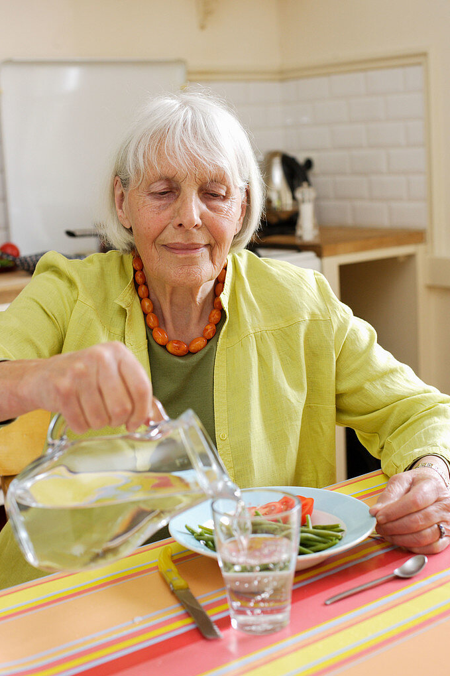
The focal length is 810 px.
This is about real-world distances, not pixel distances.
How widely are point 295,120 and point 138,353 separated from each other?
236cm

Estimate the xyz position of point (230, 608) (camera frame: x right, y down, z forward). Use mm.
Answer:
(5, 265, 792)

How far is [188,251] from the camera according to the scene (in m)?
1.33

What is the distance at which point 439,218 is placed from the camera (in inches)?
115

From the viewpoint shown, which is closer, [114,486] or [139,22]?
[114,486]

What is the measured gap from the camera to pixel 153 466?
2.37ft

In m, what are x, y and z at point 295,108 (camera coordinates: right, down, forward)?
(0.30, -0.98, 3.44)

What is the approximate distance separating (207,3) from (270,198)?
2.70 ft

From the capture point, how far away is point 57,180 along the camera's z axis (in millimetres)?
2912

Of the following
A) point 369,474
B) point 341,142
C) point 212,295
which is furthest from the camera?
point 341,142

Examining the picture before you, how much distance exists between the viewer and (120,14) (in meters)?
3.02

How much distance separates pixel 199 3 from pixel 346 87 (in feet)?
2.22

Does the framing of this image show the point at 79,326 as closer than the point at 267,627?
No

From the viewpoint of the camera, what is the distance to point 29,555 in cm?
74

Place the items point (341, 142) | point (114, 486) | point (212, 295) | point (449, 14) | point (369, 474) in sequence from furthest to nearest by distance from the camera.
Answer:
point (341, 142)
point (449, 14)
point (212, 295)
point (369, 474)
point (114, 486)

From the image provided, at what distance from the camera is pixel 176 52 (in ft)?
10.4

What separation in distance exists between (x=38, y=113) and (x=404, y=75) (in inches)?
52.1

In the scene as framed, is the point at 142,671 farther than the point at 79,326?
No

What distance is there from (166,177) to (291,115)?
7.57 feet

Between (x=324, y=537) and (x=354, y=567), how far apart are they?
0.05 metres

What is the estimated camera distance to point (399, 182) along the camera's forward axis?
3034 millimetres

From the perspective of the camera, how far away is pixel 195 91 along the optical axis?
4.82ft

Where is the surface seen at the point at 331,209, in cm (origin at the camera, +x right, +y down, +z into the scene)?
(44, -54, 336)
